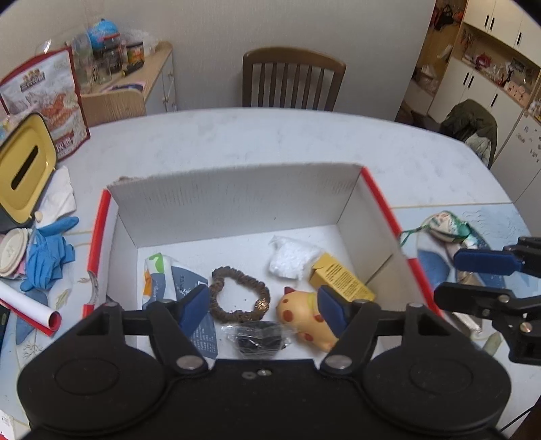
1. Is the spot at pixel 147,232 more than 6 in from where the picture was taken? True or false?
true
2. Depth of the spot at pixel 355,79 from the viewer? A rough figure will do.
42 in
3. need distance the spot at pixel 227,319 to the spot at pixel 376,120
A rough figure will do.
23 in
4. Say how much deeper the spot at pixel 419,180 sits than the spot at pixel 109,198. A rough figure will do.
9 in
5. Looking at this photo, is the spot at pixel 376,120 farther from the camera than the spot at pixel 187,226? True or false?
true
